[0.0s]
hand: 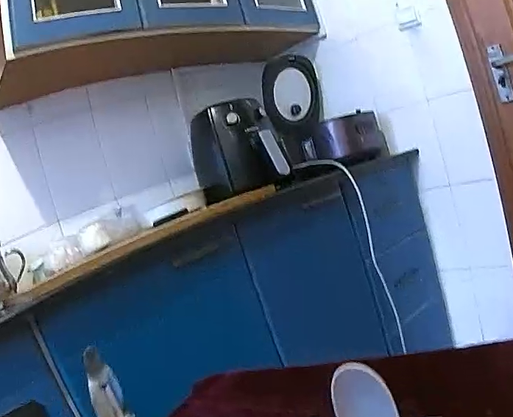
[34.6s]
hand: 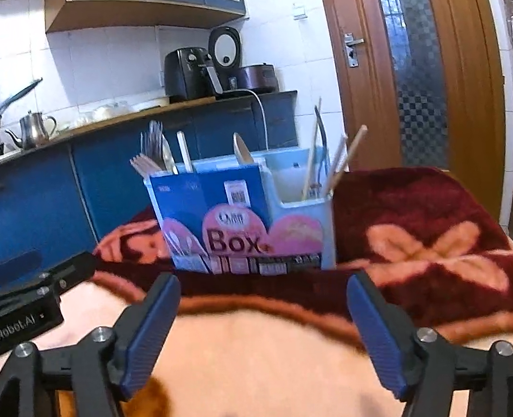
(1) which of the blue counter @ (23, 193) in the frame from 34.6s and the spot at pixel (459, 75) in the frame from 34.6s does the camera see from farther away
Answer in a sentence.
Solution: Of the blue counter @ (23, 193) in the frame from 34.6s and the spot at pixel (459, 75) in the frame from 34.6s, the more remote from the camera is the spot at pixel (459, 75) in the frame from 34.6s.
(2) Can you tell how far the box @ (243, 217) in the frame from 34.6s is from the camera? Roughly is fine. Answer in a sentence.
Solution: The picture puts the box @ (243, 217) in the frame from 34.6s at a depth of 0.3 m.
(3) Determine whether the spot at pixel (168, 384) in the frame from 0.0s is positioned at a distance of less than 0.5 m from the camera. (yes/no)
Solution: No
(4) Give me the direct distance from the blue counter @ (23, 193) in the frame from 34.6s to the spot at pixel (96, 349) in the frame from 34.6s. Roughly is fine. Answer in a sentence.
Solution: Measured point to point, the blue counter @ (23, 193) in the frame from 34.6s and the spot at pixel (96, 349) in the frame from 34.6s are 0.7 m apart.
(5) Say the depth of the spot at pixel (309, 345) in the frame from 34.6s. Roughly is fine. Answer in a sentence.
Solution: The z-distance from the camera to the spot at pixel (309, 345) in the frame from 34.6s is 0.2 m.
